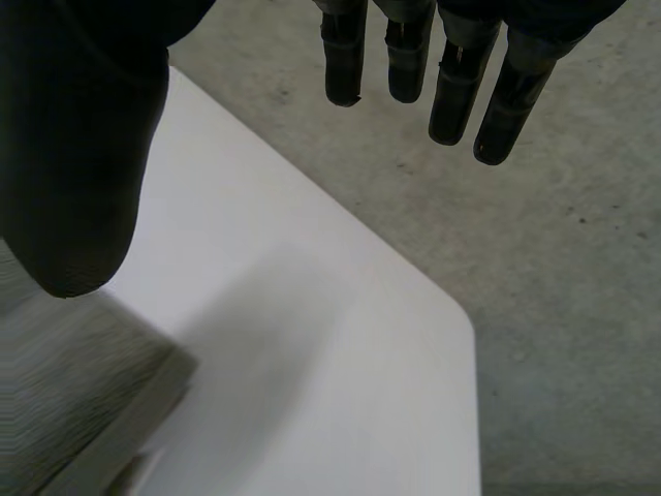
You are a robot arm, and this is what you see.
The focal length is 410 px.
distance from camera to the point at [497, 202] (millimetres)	568
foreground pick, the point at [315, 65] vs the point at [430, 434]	point at [430, 434]
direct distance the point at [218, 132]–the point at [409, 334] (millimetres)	370
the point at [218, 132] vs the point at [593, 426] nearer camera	point at [218, 132]
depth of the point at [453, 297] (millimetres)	647
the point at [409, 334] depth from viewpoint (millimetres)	493
